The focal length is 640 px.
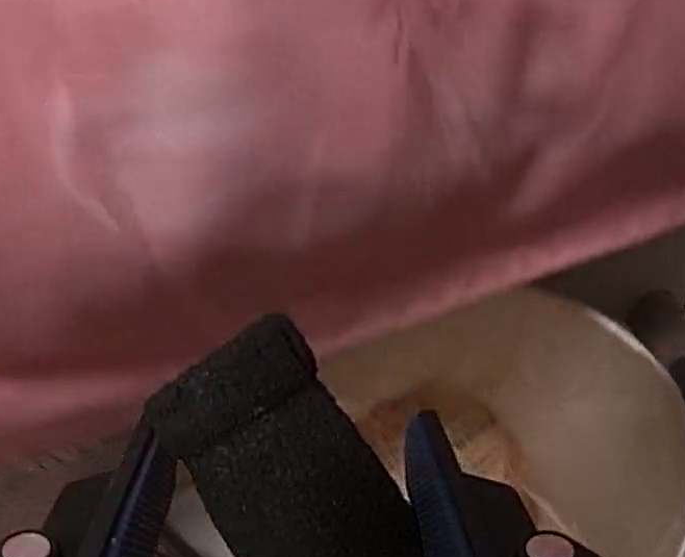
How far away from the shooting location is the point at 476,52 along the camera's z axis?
0.140 metres

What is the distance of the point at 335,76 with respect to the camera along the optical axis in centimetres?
13.2

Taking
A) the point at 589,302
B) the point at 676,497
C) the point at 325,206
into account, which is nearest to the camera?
the point at 325,206

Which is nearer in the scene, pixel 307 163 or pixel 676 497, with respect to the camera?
pixel 307 163

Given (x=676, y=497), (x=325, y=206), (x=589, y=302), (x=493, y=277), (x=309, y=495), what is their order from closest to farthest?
(x=309, y=495) < (x=325, y=206) < (x=493, y=277) < (x=676, y=497) < (x=589, y=302)

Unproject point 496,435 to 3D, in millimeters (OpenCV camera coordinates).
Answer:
(143, 145, 567)

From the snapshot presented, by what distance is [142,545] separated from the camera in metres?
0.088

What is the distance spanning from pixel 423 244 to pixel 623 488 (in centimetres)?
29.1

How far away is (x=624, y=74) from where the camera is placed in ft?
0.521

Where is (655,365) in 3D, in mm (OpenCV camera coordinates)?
(175, 49, 323)

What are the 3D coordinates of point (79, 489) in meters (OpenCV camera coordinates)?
(-0.042, 0.034, 0.093)

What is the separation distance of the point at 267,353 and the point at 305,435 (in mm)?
15

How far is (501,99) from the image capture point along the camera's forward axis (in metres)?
0.151

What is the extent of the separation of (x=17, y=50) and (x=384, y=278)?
4.83 inches

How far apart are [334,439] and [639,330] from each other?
58.5 cm

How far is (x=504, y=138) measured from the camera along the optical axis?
162 millimetres

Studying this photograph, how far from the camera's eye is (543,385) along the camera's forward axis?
0.434m

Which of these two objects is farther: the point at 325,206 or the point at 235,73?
the point at 325,206

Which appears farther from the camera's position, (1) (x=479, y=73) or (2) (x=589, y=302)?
(2) (x=589, y=302)

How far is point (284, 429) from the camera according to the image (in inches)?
4.07

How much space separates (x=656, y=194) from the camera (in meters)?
0.218

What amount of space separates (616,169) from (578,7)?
6.7cm

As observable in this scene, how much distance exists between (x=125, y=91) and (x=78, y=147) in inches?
0.59
